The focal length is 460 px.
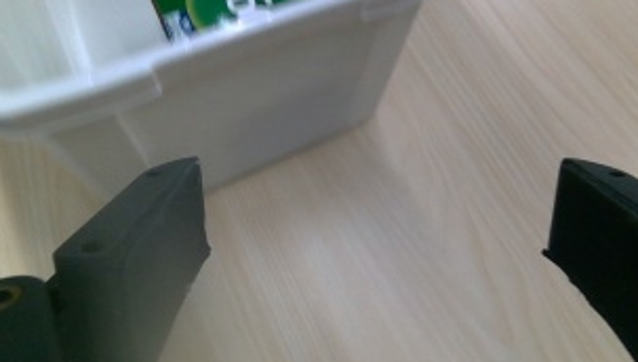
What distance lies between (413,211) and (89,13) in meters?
0.235

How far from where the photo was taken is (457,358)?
0.224 meters

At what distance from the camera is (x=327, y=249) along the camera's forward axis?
0.241 metres

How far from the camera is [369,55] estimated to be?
192mm

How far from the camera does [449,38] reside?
29.7 cm

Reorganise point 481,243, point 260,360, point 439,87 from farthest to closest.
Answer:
point 439,87 > point 481,243 > point 260,360

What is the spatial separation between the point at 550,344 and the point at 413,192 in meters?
0.102

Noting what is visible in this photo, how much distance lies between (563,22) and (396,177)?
177 mm

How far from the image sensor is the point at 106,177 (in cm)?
18.2

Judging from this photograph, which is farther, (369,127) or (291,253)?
(369,127)

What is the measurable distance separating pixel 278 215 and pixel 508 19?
210 millimetres

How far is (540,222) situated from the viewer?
0.252 metres

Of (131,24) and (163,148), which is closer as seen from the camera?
(163,148)

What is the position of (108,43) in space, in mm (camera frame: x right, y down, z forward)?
(-129, -85, 281)

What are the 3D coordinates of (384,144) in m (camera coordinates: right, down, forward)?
(0.038, -0.022, 0.265)

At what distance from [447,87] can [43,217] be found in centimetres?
23.8

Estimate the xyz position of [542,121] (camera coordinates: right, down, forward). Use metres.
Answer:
(0.139, -0.037, 0.277)

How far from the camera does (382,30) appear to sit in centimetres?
17.8

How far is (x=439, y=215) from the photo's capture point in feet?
0.822

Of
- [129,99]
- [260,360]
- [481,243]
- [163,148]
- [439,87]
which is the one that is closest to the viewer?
[129,99]

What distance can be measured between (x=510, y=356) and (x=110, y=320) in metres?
0.211

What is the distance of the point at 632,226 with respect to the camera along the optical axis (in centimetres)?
7.4

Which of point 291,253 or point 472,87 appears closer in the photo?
point 291,253
